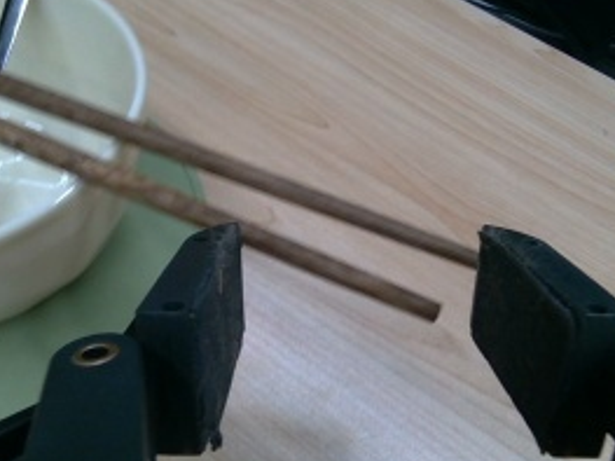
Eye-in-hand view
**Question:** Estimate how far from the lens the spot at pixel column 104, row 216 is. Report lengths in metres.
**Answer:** About 0.135 metres.

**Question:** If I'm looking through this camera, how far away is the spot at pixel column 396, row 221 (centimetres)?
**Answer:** About 20.8 centimetres.

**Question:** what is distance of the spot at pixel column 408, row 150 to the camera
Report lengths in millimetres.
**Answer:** About 245 millimetres.

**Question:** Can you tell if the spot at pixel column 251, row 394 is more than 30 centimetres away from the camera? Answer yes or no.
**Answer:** No.

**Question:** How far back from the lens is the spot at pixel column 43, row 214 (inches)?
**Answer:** About 4.3 inches.

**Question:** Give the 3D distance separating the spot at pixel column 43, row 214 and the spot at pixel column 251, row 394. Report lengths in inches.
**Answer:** About 3.4 inches.

